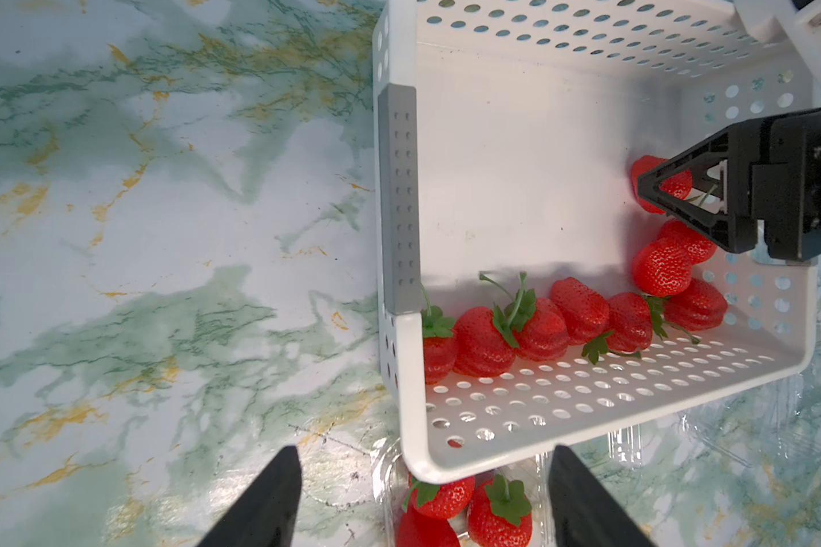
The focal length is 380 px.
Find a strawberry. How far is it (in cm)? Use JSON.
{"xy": [500, 521], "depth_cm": 23.1}
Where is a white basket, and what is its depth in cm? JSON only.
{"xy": [504, 192], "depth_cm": 25.7}
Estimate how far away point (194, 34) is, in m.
0.186
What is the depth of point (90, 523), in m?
0.178
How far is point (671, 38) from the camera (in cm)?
24.4
